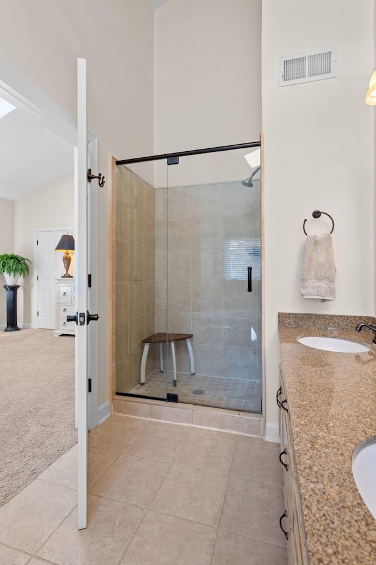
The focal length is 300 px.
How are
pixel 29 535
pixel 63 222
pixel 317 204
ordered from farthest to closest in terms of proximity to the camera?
pixel 63 222 → pixel 317 204 → pixel 29 535

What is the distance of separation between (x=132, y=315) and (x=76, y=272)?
1.35m

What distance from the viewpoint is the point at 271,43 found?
2.09 m

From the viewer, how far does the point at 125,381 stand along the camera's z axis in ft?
8.54

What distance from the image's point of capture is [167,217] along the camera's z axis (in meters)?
2.84

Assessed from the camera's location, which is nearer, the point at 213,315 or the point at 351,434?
the point at 351,434

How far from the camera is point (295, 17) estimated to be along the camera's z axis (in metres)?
2.03

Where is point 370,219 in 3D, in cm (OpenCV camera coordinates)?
(116, -40, 192)

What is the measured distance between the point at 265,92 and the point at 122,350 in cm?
226

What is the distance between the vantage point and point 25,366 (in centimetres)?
367

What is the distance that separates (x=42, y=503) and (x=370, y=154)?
2717mm

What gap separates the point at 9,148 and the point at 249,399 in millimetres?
4809

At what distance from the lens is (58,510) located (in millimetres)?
1478

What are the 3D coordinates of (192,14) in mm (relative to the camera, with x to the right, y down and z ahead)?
(43, -2795, 3151)

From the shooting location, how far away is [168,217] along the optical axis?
2832 millimetres

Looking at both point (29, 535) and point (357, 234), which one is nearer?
point (29, 535)

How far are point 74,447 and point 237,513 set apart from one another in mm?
1143

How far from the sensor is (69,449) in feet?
6.54

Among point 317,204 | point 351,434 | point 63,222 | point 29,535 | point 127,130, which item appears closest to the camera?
point 351,434

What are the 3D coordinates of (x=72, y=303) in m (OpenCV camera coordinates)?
(-2.10, 0.38, 5.48)

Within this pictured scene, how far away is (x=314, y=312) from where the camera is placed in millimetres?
2013

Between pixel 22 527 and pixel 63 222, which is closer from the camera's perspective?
pixel 22 527

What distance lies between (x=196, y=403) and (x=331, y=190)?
1832mm
